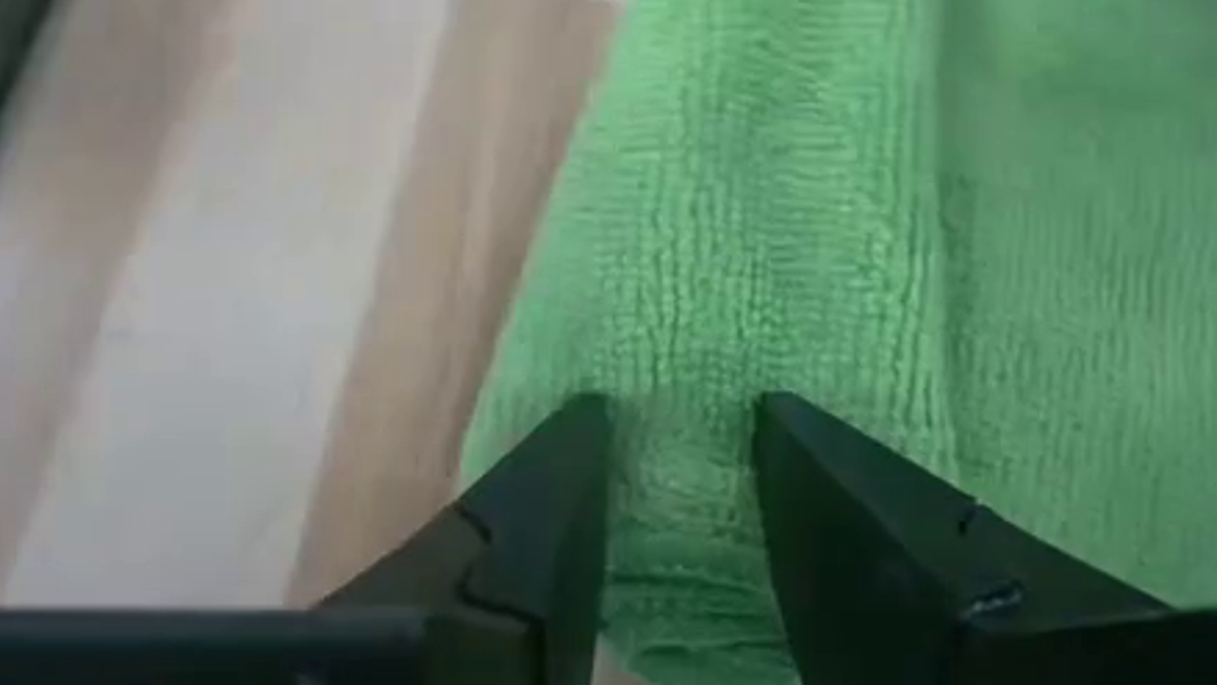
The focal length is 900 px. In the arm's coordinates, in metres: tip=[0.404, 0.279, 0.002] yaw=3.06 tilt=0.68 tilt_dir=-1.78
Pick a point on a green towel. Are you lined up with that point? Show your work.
Green towel: pixel (675, 434)
Where the gripper would land if it went straight down: (682, 420)
Gap right in the picture ≈ -0.002 m
Gap up in the picture ≈ -0.002 m
Picture right, in the arm's axes = (cos(yaw), sin(yaw)) = (cos(3.06), sin(3.06)) = (-0.997, 0.082)
Picture up, in the arm's axes = (-sin(yaw), cos(yaw)) = (-0.082, -0.997)
Move = gap right × picture right + gap up × picture up = -0.002 × (-0.997, 0.082) + (-0.002) × (-0.082, -0.997) = (0.002, 0.002) m
New position = tip + move = (0.404, 0.279) + (0.002, 0.002) = (0.406, 0.281) m
Length of the move = √(0.002² + 0.002²) = 0.003 m
Lined up (within 0.02 m)? 0.003 < 0.02, so yes
